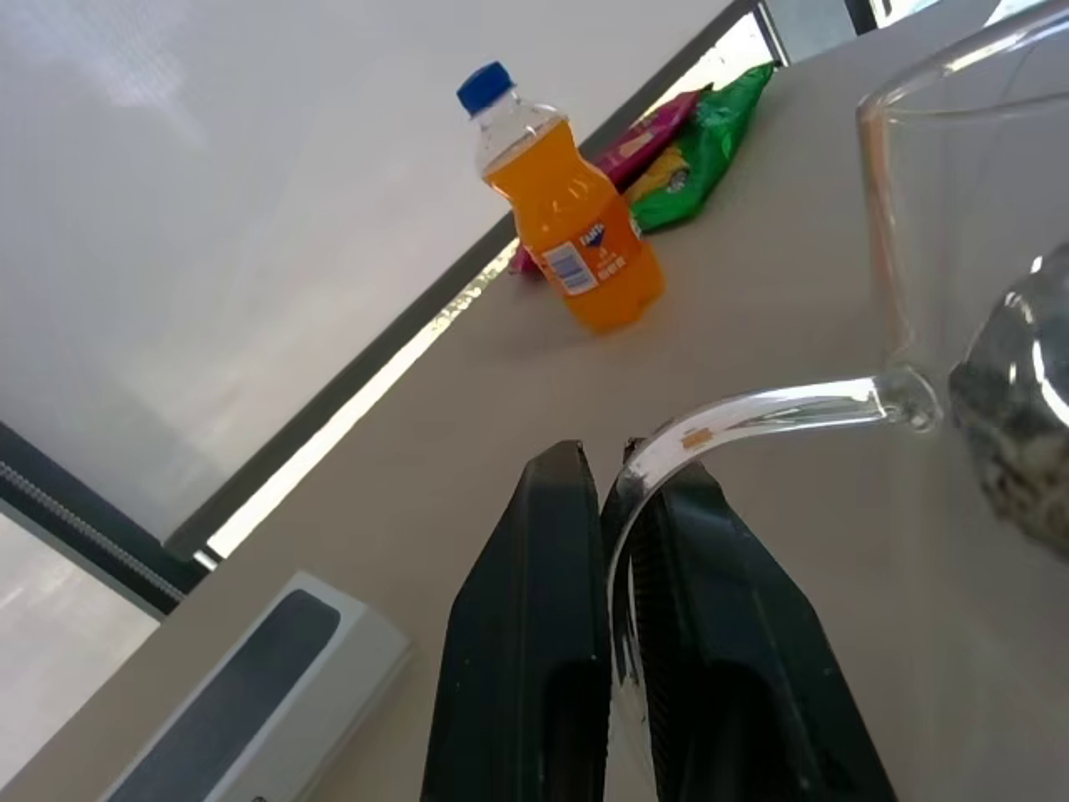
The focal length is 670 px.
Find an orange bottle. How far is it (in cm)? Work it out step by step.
Location: (577, 229)
Edges: (472, 77), (638, 315)
Apparent span = √((638 − 472)² + (315 − 77)²) = 290 px
True span ≈ 15.5 cm
Distance = focal length × true span / apparent span = 670 × 15.5 / 290 = 35.8 cm
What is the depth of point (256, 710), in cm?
25.6
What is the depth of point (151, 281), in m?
0.60
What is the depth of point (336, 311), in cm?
68.9
